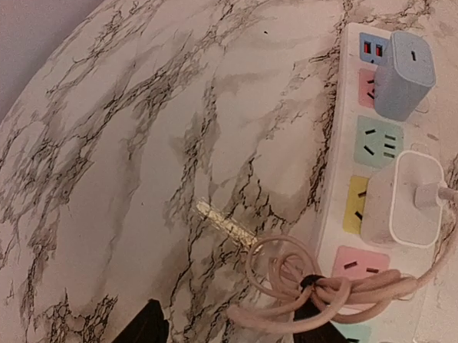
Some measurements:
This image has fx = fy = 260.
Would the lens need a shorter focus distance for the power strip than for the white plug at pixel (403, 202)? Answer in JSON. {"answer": "no"}
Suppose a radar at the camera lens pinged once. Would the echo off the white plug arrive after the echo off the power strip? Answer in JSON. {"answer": "no"}
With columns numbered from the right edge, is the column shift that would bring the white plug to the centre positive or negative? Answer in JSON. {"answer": "positive"}
